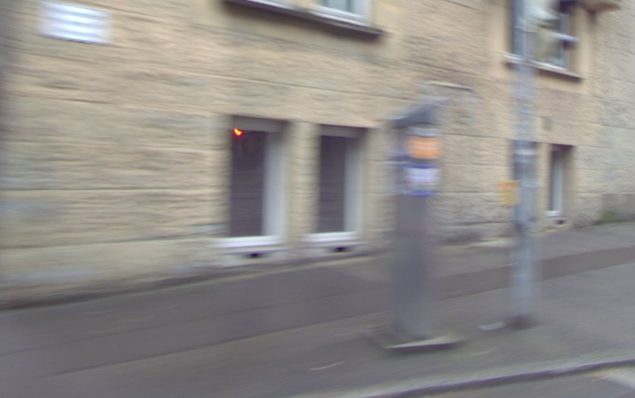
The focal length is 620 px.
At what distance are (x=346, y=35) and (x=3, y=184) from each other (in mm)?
3819

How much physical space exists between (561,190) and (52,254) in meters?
7.96

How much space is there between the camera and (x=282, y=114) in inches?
266

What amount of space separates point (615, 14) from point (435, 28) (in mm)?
4671

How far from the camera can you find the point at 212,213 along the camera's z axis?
20.8 ft

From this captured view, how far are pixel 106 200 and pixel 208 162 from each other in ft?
3.38

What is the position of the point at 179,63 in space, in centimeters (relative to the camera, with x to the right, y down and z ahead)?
(-133, -127, 610)

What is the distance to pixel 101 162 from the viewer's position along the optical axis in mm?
5746

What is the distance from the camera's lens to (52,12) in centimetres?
546

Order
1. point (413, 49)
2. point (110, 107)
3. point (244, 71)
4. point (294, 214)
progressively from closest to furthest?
point (110, 107) < point (244, 71) < point (294, 214) < point (413, 49)

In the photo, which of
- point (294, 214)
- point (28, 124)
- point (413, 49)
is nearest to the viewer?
point (28, 124)

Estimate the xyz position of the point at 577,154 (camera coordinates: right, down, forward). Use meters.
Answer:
(4.38, -0.71, 9.99)

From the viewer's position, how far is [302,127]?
22.7 feet

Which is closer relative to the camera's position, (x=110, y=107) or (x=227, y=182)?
(x=110, y=107)

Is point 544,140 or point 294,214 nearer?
point 294,214

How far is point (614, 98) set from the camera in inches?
416

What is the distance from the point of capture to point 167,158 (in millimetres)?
6073

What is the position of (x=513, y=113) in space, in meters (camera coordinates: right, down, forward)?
(2.95, -1.23, 9.00)

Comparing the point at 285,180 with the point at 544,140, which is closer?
the point at 285,180

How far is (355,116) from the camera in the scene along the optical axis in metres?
7.31

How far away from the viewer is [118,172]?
5.82 m

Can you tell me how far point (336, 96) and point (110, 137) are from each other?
2546 mm

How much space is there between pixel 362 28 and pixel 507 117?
8.99ft
